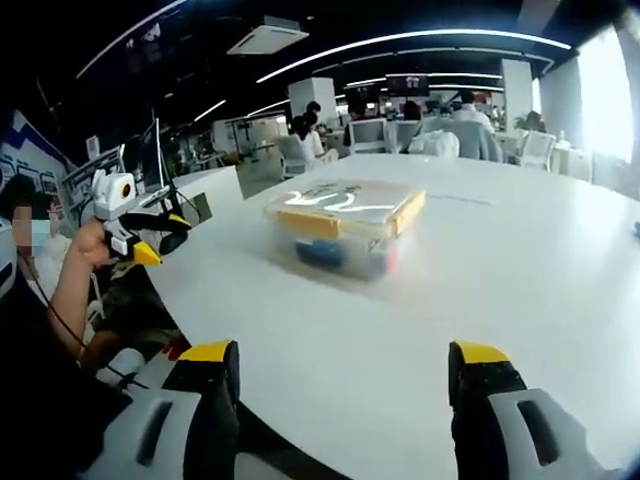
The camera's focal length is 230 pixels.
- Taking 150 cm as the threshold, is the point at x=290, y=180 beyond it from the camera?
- No
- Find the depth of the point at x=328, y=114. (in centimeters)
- The camera is 456.6 cm from the point at x=328, y=114.
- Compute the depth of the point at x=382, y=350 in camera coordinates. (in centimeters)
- The depth is 20.9 cm.
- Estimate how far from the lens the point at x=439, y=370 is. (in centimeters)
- About 17.0 cm from the camera.
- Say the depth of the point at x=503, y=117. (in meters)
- About 3.542 m.
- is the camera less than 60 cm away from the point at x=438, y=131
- No
